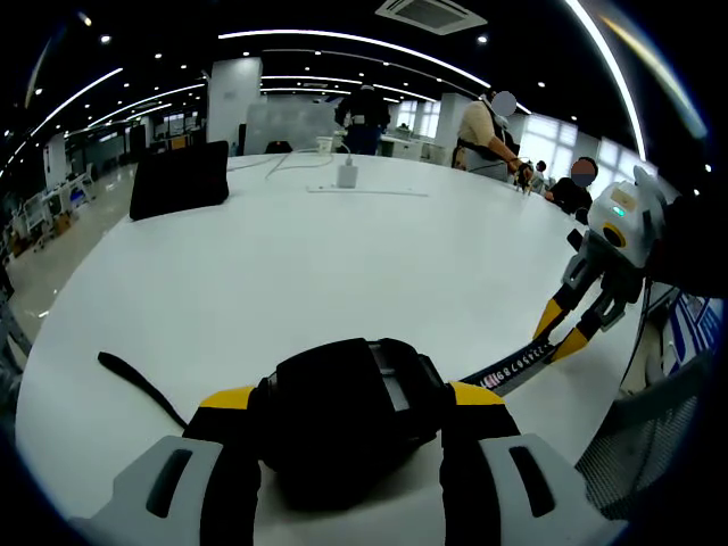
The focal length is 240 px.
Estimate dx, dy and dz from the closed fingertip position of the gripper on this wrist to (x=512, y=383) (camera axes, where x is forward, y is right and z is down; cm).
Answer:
(3.7, 12.0, 2.7)

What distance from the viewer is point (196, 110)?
3.070 meters

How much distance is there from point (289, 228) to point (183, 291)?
18.1 centimetres

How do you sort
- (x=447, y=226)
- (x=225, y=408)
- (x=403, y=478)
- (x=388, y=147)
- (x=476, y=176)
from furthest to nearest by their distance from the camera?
(x=388, y=147) → (x=476, y=176) → (x=447, y=226) → (x=403, y=478) → (x=225, y=408)

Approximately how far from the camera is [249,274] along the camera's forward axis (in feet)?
0.795

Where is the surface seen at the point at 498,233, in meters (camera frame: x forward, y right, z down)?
(0.457, 0.303, -0.095)

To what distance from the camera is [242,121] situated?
3505 mm

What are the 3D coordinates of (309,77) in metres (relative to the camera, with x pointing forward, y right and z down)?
(4.407, -1.228, -4.984)

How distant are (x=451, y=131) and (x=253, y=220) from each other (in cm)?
625.4

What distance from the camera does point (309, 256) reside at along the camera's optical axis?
28.4cm

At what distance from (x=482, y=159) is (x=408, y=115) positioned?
5.228 meters

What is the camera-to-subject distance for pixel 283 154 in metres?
0.917

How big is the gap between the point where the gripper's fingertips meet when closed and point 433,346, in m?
0.101

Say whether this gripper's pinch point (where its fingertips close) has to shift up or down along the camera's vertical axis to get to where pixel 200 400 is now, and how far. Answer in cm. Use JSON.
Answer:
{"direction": "down", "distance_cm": 2.6}

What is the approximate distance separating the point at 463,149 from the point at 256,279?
158.5 centimetres

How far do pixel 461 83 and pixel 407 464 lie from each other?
20.677 ft

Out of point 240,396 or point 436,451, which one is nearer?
point 240,396

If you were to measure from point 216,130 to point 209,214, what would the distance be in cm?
455.3

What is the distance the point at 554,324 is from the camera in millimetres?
187

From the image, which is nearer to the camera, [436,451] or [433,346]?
[436,451]

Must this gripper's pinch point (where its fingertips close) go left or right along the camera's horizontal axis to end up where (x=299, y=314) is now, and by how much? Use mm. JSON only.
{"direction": "left", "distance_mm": 56}

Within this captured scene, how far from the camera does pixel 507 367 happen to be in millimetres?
156

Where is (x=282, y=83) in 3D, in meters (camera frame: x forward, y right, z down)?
(4.397, -1.927, -4.887)

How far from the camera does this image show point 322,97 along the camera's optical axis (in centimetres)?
495.7

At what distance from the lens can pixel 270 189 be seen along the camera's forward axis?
1.591 feet

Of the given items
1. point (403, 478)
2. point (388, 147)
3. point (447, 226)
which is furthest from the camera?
point (388, 147)

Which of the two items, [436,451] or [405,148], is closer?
[436,451]
